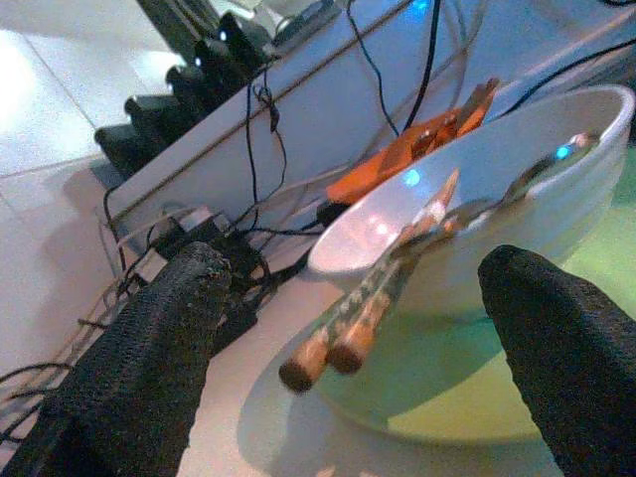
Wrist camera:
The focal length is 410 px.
What's the camera's distance to pixel (381, 187) in centimeters? Leave out the unit.
Answer:
28.5
Would you say pixel (269, 95) is behind pixel (359, 231), depth-wise, from the camera's view?
Answer:
Yep
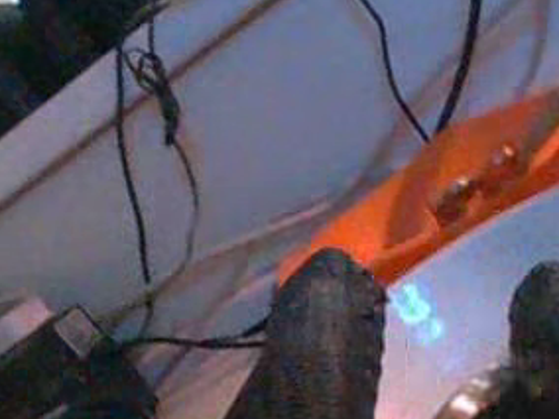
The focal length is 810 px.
What's the camera's distance to pixel (193, 207) in centimeters? Leave out the unit.
Answer:
59.6
Would you say pixel (89, 16) is behind pixel (205, 8), depth-wise, from the camera's view?
Answer:
Yep
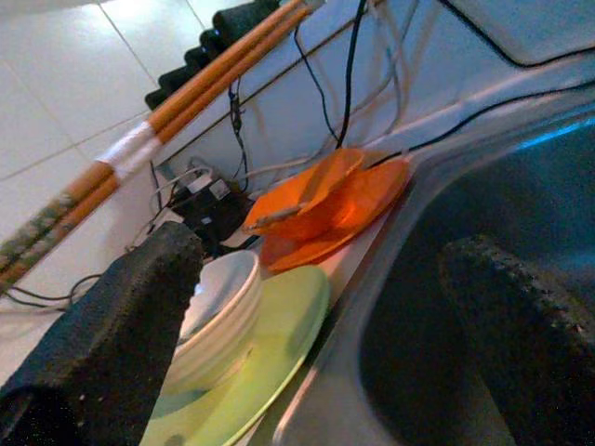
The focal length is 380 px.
What's the camera's distance to pixel (176, 328) in centimeters? Leave out the unit.
Answer:
8.4
Would you say pixel (514, 48) is behind pixel (319, 190), depth-wise, from the camera's view?
Answer:
Nope
